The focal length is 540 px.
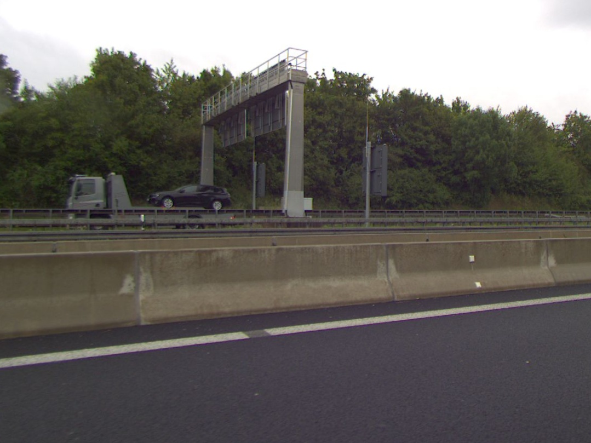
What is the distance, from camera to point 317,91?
51053 millimetres

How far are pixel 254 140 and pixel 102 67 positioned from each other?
43.1 ft

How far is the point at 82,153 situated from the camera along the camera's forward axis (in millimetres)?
39334

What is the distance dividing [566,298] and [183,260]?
18.1 feet

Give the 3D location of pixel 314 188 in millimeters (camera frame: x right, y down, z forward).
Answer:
(1871, -3006, 50455)

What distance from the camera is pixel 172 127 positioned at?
143 feet

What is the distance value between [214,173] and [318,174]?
9.44 metres

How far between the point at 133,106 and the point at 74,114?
467cm

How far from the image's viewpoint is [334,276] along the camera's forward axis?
301 inches

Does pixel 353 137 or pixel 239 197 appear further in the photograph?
pixel 353 137

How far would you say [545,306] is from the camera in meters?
7.13

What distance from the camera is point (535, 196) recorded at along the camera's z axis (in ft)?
200

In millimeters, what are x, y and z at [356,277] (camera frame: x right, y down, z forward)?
(899, 775, 7789)

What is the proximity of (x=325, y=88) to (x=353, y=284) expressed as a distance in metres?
46.8

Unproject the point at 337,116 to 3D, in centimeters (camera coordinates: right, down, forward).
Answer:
(407, -963, 5106)

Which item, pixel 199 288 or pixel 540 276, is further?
pixel 540 276

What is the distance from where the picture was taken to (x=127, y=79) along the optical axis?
4397 centimetres

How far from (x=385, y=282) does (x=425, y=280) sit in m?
0.74

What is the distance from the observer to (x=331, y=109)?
51.5 metres

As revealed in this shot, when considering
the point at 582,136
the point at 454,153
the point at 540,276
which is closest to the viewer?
the point at 540,276

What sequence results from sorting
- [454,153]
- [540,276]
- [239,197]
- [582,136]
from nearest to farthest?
1. [540,276]
2. [239,197]
3. [454,153]
4. [582,136]

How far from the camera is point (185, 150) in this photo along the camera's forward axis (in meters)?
43.4

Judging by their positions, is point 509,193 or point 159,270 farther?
point 509,193
